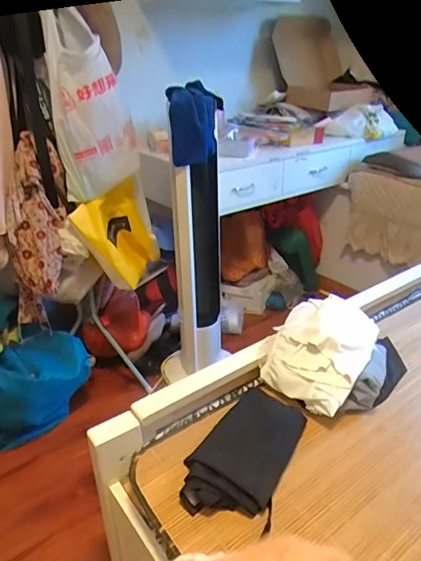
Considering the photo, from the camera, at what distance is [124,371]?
181.5cm

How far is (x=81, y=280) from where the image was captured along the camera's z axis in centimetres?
150.0

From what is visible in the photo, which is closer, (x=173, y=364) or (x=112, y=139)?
(x=112, y=139)

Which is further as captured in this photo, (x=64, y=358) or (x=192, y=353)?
(x=192, y=353)

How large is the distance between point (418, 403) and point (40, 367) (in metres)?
1.092

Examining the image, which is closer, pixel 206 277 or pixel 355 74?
pixel 206 277

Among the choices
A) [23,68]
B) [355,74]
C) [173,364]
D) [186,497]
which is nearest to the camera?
[186,497]

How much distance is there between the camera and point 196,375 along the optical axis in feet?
3.347

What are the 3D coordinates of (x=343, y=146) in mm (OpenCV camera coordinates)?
(569, -576, 1907)

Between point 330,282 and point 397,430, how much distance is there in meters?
1.407

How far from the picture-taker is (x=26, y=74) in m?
1.274

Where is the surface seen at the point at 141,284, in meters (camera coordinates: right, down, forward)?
(-0.302, 0.019, 1.950)

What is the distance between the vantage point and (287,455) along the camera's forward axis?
89.5 centimetres

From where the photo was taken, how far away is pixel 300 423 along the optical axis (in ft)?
3.125

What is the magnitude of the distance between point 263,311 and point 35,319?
1159 millimetres

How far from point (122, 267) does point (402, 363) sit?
0.865 metres

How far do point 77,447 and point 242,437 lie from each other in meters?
0.771

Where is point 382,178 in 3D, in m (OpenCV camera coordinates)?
(0.760, -0.449, 1.966)

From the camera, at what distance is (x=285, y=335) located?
1086 mm

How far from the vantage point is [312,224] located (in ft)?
7.206

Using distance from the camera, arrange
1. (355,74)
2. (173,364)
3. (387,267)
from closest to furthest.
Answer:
(173,364), (387,267), (355,74)

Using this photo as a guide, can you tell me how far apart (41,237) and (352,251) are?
57.25 inches

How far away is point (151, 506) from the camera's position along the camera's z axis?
80.8cm
